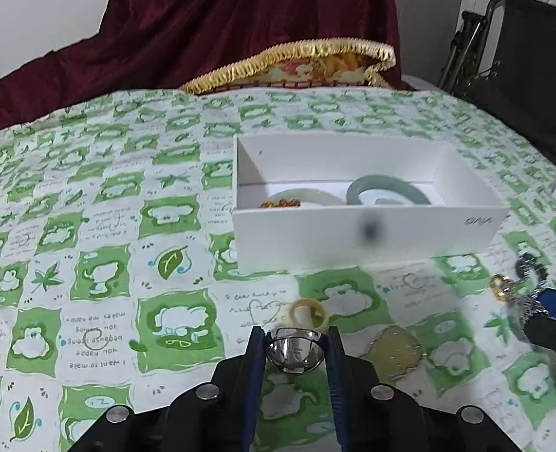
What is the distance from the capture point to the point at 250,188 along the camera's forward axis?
0.777 ft

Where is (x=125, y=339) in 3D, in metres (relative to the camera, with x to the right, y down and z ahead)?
(-0.080, 0.056, 0.132)

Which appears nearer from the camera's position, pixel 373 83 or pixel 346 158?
pixel 346 158

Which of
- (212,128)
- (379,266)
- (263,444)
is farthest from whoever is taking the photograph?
(212,128)

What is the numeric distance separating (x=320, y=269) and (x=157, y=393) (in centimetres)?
11.3

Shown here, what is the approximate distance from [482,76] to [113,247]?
92.3 cm

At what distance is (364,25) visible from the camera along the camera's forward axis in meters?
0.405

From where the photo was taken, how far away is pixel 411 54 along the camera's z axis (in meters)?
0.757

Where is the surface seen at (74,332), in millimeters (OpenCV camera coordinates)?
(-114, 55, 131)

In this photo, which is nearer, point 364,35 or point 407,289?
point 407,289

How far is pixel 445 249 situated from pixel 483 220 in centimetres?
3.4

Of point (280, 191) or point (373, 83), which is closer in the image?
point (280, 191)

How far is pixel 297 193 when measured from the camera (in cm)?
22.1

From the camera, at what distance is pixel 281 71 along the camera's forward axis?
45.6 cm

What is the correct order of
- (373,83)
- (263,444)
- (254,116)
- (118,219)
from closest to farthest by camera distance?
(263,444), (118,219), (254,116), (373,83)

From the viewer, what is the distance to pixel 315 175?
0.791ft

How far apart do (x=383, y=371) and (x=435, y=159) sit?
19.6cm

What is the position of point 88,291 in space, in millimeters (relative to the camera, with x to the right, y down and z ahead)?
(-115, 36, 152)

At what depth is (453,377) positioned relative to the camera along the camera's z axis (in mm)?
121

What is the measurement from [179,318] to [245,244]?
52 mm

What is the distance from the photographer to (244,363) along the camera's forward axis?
3.35 inches

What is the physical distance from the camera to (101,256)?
0.173 m

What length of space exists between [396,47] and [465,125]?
0.582ft
